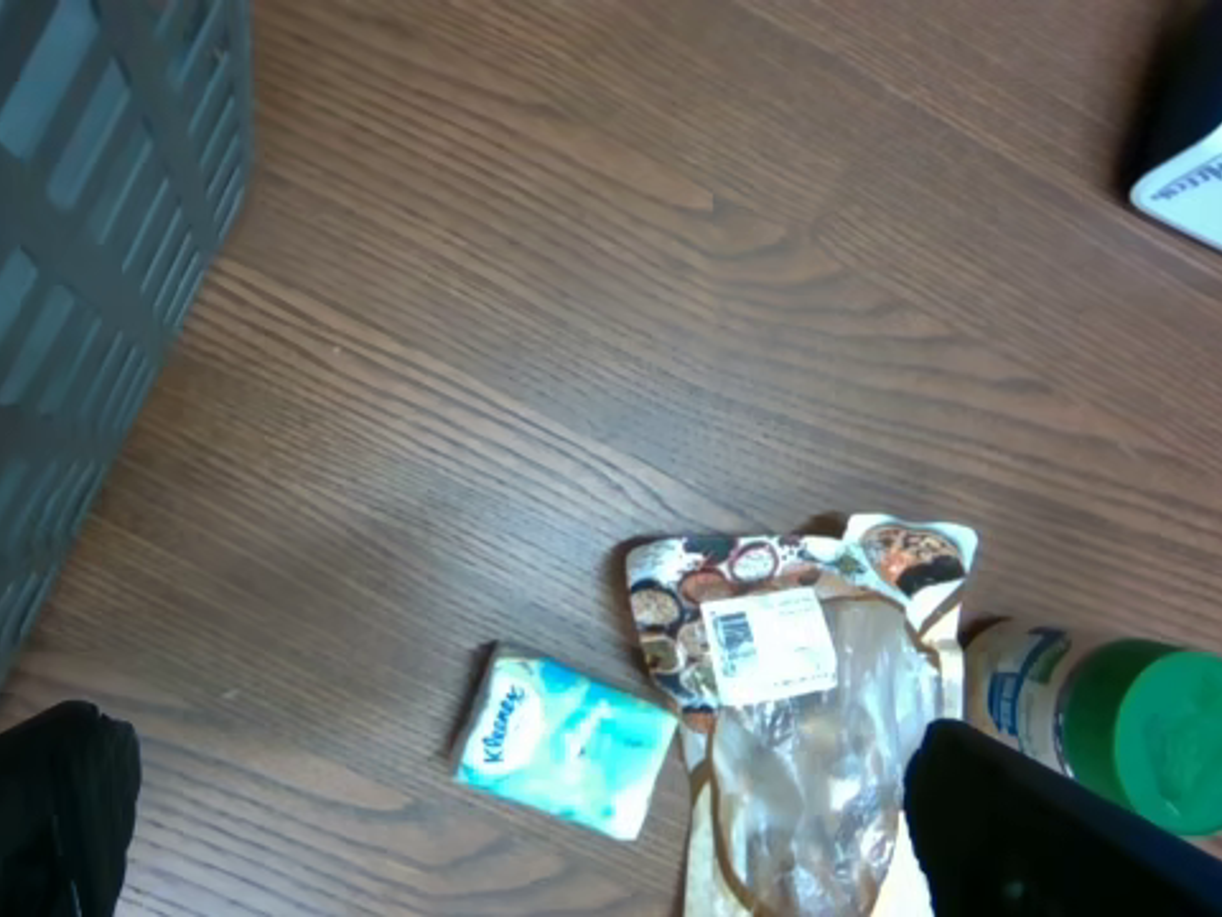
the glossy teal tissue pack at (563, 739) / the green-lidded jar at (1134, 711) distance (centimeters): 20.2
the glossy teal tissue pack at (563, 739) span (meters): 0.075
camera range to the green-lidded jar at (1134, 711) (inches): 11.4
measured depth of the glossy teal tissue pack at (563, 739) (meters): 0.309
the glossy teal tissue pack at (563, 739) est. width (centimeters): 5.1
